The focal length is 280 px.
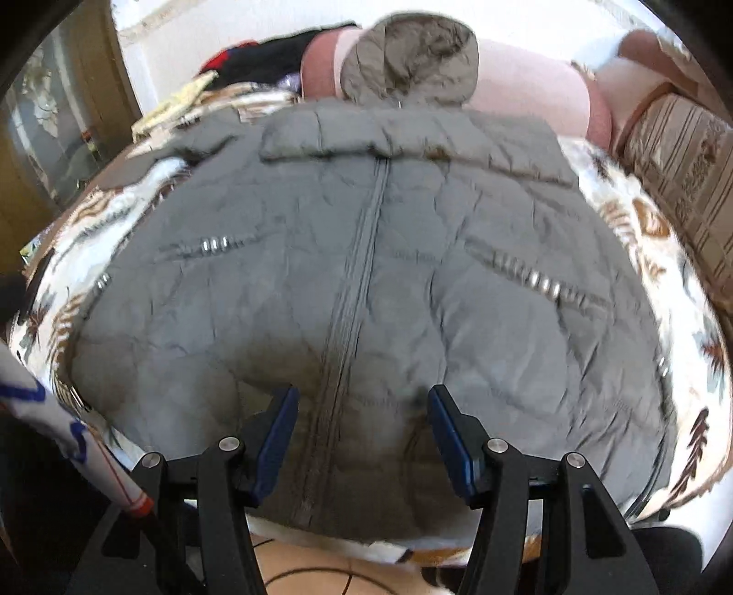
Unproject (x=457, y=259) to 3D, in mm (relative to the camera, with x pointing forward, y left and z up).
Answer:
(181, -64, 38)

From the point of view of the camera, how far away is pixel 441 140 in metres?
0.252

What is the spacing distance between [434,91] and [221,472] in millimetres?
568

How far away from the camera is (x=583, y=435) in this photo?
110 millimetres

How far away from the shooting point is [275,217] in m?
0.211

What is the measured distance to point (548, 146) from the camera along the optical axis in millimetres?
261

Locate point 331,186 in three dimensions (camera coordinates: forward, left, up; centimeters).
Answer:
(23.7, 2.8, 11.9)

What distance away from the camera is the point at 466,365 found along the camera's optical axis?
0.139 metres

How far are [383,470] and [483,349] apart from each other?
0.082 meters

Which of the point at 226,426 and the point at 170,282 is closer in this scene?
the point at 226,426

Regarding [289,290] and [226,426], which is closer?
[226,426]

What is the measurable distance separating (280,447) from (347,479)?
4.6 cm

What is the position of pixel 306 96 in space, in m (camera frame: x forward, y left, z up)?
(0.535, 0.140, 0.550)

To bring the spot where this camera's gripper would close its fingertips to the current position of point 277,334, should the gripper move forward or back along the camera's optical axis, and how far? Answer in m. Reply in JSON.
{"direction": "forward", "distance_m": 0.022}

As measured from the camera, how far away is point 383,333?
151mm

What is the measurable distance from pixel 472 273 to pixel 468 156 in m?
0.167

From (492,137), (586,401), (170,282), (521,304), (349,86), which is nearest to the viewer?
(586,401)

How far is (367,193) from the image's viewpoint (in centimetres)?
23.1

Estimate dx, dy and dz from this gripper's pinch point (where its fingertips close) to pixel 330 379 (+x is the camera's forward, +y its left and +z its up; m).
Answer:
(0.010, 0.017, 0.005)

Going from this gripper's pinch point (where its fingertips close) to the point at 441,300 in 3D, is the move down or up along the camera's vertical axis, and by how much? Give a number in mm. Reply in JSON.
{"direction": "up", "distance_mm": 46}

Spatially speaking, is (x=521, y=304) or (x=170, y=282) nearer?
(x=521, y=304)

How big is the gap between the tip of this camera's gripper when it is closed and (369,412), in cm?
1.0

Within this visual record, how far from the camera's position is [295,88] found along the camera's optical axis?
0.538 m

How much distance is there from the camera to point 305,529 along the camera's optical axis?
0.340ft

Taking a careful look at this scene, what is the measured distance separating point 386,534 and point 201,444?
0.337ft

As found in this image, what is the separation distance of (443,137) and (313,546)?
0.371 meters

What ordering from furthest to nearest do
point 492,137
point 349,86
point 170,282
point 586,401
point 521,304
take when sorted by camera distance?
point 349,86, point 492,137, point 170,282, point 521,304, point 586,401
